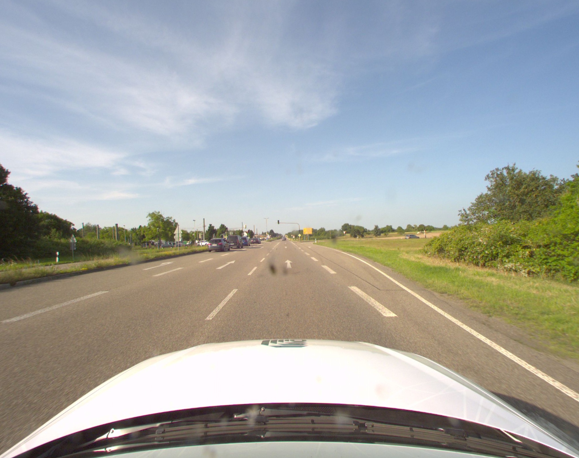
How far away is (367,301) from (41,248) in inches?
1610

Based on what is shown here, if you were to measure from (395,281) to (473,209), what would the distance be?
1961 centimetres

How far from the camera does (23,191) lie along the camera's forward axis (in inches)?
1087

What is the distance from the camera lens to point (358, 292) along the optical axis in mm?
7320

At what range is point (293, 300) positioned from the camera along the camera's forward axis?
6389mm

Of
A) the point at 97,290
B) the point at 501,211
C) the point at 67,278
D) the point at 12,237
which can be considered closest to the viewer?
the point at 97,290

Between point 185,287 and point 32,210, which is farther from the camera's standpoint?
point 32,210

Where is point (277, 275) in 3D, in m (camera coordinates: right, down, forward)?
(-0.48, 1.78, 10.64)

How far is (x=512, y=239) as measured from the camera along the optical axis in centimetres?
1162

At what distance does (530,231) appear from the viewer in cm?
1015

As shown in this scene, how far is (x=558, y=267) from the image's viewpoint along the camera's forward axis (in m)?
9.07

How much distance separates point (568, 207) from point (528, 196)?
1535 cm

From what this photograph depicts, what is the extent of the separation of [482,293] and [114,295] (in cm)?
937

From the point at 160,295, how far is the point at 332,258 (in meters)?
12.9

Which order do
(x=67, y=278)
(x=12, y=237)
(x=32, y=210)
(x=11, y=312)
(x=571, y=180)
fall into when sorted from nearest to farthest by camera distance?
(x=11, y=312), (x=571, y=180), (x=67, y=278), (x=12, y=237), (x=32, y=210)

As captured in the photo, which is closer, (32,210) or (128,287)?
(128,287)

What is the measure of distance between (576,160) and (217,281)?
12.2 metres

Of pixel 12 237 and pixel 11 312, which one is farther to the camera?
pixel 12 237

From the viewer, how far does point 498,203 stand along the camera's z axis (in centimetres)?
2205

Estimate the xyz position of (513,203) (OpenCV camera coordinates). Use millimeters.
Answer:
(17091, -1923, 21811)

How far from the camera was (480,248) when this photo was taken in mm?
12486

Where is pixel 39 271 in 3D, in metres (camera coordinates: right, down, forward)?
(-9.58, 1.61, 10.19)

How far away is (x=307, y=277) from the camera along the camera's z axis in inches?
397
